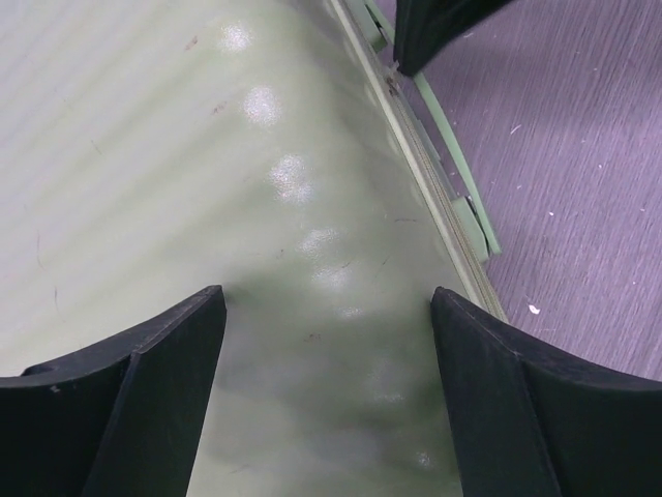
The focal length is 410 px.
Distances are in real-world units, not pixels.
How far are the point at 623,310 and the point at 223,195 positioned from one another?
0.315 meters

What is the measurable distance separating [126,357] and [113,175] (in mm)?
121

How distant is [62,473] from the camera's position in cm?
6.4

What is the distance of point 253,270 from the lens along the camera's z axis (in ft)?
0.473

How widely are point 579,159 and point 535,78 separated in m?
0.078

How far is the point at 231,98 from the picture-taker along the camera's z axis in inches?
6.26

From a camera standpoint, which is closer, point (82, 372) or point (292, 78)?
point (82, 372)

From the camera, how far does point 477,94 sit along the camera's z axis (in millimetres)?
352

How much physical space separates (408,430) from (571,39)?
0.344m

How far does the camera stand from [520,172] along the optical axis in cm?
33.8

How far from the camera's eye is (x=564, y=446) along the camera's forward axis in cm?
6.5

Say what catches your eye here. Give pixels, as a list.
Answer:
- zipper [434, 197]

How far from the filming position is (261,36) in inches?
6.22

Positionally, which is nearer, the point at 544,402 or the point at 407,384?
the point at 544,402

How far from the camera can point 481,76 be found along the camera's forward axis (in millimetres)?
351

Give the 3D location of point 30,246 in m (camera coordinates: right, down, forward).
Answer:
(-0.155, -0.002, 0.207)

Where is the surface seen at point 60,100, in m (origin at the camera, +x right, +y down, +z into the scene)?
(-0.133, -0.073, 0.197)
